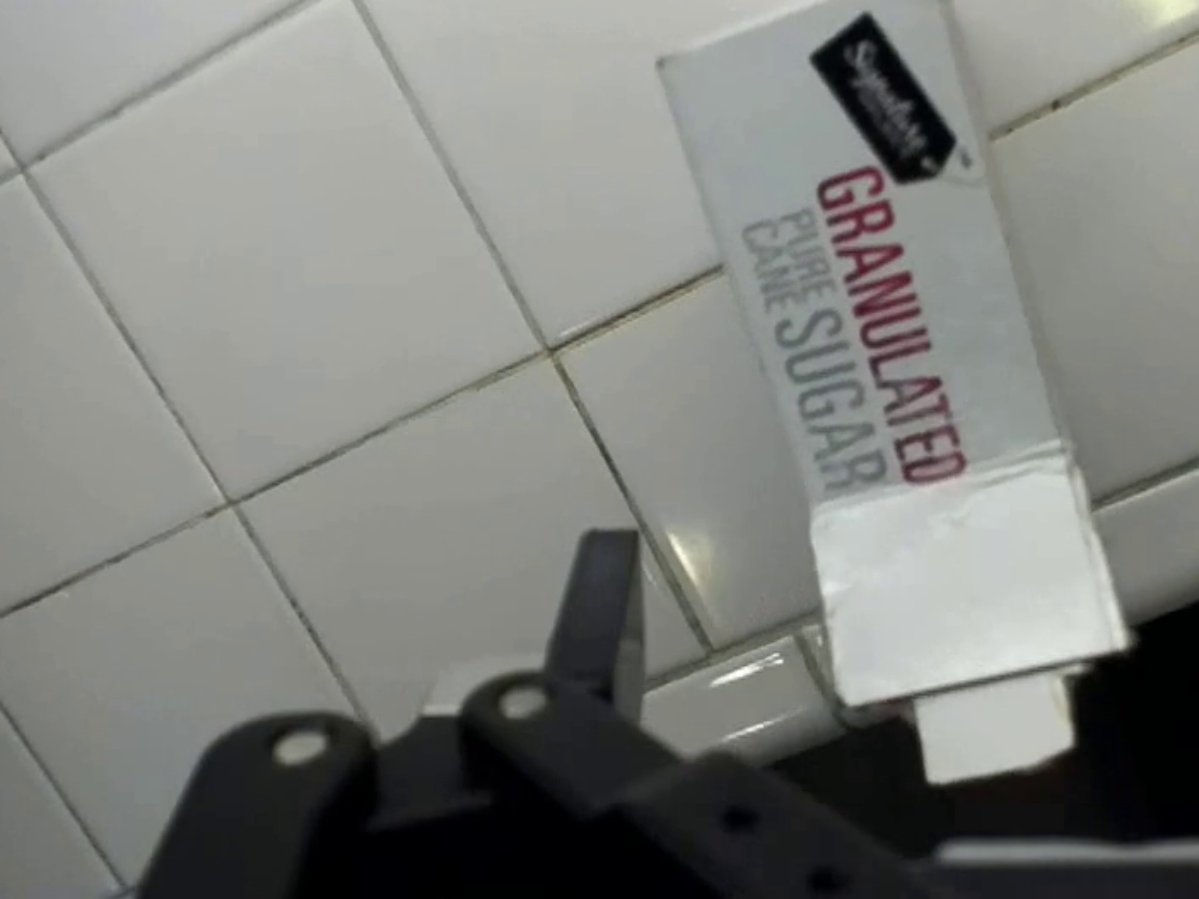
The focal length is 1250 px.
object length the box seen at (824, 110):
10 cm
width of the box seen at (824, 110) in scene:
4 cm
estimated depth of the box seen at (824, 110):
16 cm
